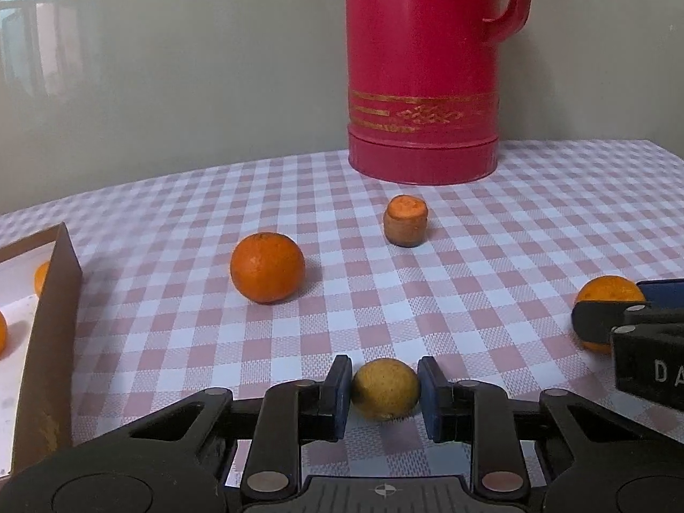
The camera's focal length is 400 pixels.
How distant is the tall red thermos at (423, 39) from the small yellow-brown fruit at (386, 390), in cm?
27 cm
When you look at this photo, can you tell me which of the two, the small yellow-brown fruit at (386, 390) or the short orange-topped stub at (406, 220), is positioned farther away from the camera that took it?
The short orange-topped stub
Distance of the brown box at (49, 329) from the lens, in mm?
150 mm
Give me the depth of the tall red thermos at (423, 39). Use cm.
29 cm
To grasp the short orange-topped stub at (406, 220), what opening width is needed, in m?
0.03 m
